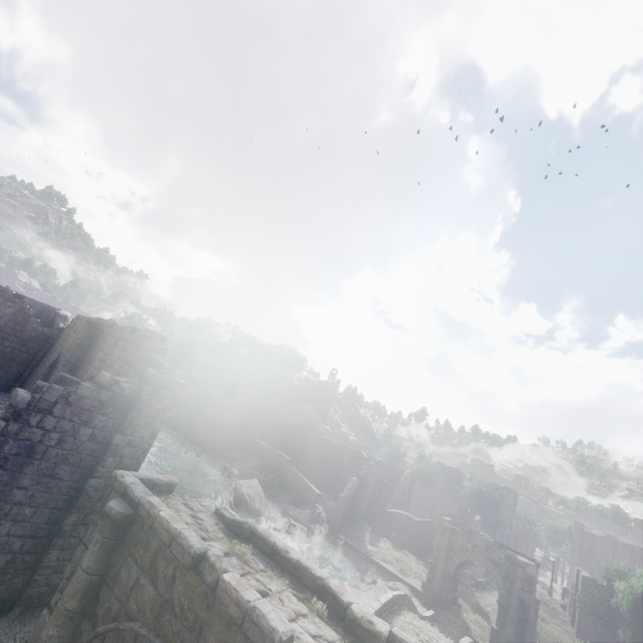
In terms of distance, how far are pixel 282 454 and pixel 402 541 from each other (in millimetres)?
17653

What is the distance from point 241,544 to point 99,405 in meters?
6.93

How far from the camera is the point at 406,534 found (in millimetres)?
40219

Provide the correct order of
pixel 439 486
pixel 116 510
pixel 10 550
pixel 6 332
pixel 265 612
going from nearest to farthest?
pixel 265 612
pixel 116 510
pixel 10 550
pixel 6 332
pixel 439 486

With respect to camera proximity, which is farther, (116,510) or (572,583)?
(572,583)

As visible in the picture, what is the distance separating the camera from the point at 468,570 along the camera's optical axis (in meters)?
43.3

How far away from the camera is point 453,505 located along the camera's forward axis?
63594 millimetres

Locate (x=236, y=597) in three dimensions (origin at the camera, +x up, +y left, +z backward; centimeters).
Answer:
(-411, 127, -479)

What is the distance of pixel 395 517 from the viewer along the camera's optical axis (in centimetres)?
4169

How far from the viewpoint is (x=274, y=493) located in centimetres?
3866

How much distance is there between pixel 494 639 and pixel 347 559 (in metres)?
12.4

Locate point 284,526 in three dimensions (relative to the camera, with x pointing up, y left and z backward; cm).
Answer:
(-2127, 380, -3328)

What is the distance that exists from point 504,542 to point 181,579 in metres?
90.1

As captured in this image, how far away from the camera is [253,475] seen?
136 feet

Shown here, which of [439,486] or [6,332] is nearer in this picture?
[6,332]

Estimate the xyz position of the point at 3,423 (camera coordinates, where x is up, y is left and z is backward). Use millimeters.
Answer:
(-2825, 8809, -8906)

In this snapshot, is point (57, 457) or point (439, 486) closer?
point (57, 457)

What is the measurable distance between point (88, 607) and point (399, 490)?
48.1m

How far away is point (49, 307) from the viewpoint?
31.8m

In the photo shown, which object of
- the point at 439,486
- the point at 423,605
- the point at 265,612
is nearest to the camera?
the point at 265,612

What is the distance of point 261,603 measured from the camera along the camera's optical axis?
187 inches

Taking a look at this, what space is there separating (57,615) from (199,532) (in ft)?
8.92

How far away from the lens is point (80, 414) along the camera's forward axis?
33.4 feet
